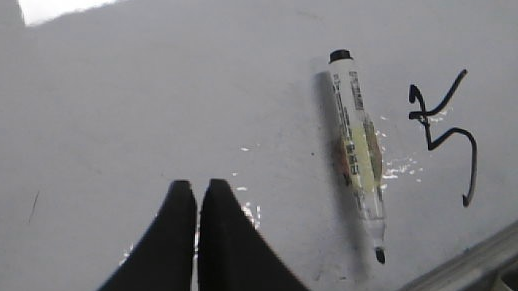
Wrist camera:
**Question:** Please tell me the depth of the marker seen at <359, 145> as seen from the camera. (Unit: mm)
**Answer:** 309 millimetres

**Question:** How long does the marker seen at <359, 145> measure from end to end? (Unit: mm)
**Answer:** 130 millimetres

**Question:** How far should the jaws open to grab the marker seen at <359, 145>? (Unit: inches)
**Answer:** 1.0 inches

